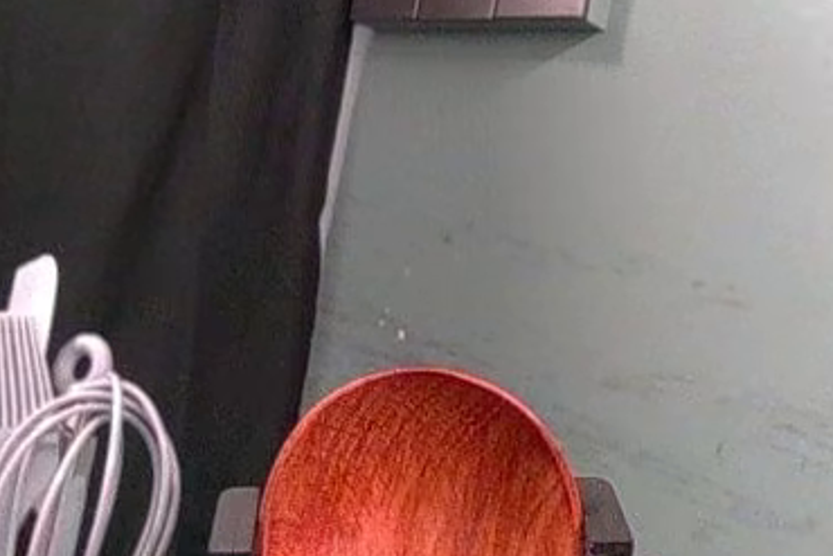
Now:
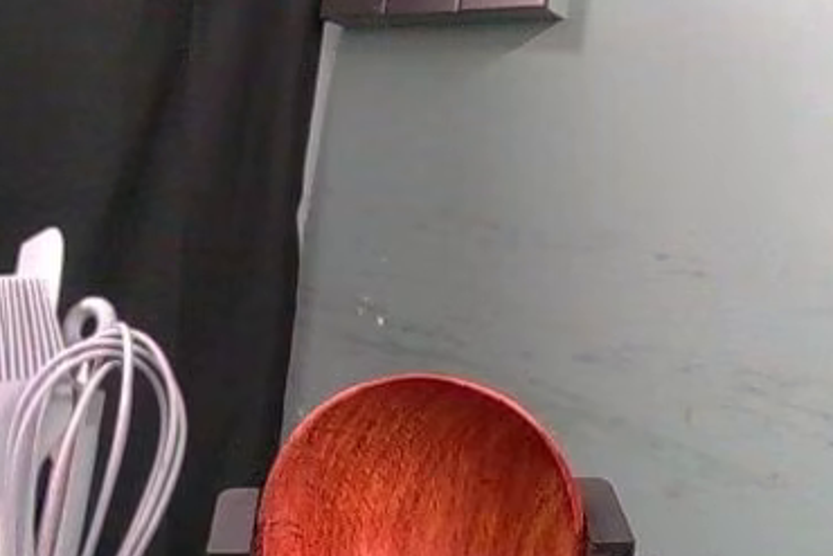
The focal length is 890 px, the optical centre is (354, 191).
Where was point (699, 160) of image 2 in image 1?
[740, 185]
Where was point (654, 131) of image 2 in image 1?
[694, 152]
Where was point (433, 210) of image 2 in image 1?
[459, 223]
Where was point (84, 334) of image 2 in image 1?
[76, 376]
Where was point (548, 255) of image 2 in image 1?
[577, 276]
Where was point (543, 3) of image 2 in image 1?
[582, 13]
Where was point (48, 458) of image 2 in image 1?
[31, 512]
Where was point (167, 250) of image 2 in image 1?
[186, 253]
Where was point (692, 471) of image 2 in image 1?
[721, 510]
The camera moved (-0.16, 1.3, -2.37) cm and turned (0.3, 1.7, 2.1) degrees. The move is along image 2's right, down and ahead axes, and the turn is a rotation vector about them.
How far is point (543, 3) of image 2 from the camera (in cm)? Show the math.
Same point in image 1: (582, 13)
Lens distortion: small
Corrected for the turn = (582, 13) rotated by (-0.3, -1.7, -2.1) degrees = (547, 11)
Shift in y = 11 − 3 = 8 px, too small to triangulate
Estimated depth ≈ 73.0 cm
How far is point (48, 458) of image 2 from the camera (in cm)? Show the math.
Same point in image 1: (31, 512)
Lens distortion: small
Corrected for the turn = (31, 512) rotated by (-0.3, -1.7, -2.1) degrees = (12, 533)
Shift in y = 533 − 458 = 75 px
Pixels from centre = 533 − 191 = 342 px
Depth = (focal length × move down − pixels from centre × move ahead) ÷ shift = (890 × 1.3 − 342 × (-2.37)) ÷ 75 = (1157 − (-810.54)) ÷ 75 = 1967.54 ÷ 75 = 26.2 cm
